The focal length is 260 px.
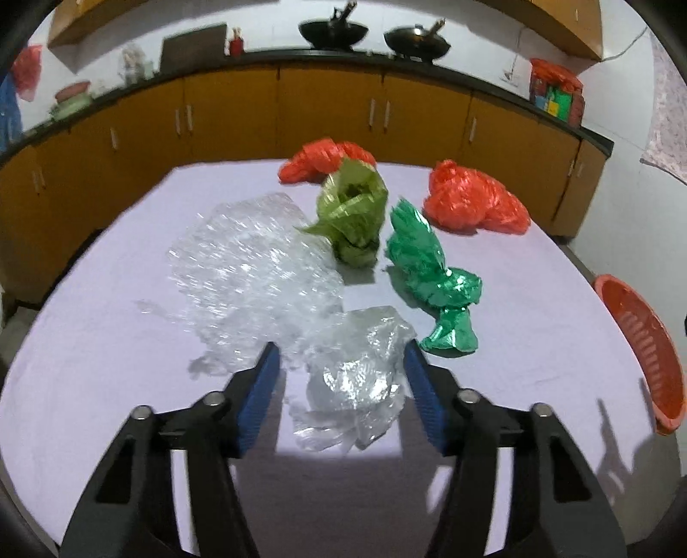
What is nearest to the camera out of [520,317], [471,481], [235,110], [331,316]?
[471,481]

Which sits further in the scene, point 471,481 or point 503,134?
point 503,134

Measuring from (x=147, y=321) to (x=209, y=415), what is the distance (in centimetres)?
12.2

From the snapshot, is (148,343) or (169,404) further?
(148,343)

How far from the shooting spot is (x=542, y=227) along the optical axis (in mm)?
1236

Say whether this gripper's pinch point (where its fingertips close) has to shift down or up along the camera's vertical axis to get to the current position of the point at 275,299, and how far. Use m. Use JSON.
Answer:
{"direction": "up", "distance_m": 0.023}

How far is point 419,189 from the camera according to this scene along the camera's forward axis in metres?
0.349

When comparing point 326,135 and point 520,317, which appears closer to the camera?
point 520,317

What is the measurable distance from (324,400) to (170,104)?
1151 mm

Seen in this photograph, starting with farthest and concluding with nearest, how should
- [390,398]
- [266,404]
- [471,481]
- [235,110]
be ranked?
1. [235,110]
2. [390,398]
3. [266,404]
4. [471,481]

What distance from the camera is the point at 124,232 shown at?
0.714 feet

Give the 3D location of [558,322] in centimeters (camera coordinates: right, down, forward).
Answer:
(19.1, 3.8, 17.4)

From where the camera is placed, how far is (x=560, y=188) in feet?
3.449

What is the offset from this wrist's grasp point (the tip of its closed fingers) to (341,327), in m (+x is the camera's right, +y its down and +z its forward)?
(-0.001, -0.010, 0.004)

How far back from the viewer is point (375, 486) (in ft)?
0.299

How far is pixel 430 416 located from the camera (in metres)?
0.078

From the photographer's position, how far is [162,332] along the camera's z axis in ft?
0.460

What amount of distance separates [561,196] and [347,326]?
5.451 feet

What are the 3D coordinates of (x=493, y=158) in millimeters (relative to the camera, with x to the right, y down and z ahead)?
(682, -549, 971)

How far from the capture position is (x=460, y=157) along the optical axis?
0.973m

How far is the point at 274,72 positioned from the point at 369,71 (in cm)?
34.1

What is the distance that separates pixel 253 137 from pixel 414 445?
104.7cm

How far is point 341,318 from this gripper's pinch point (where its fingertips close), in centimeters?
1.7

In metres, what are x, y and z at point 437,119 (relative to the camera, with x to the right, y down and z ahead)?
(0.376, -0.635, 0.862)

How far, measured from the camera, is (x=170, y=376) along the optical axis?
0.390ft

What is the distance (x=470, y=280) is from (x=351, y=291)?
0.082m

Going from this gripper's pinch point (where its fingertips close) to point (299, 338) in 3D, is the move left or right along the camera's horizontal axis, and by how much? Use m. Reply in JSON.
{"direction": "left", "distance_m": 0.023}
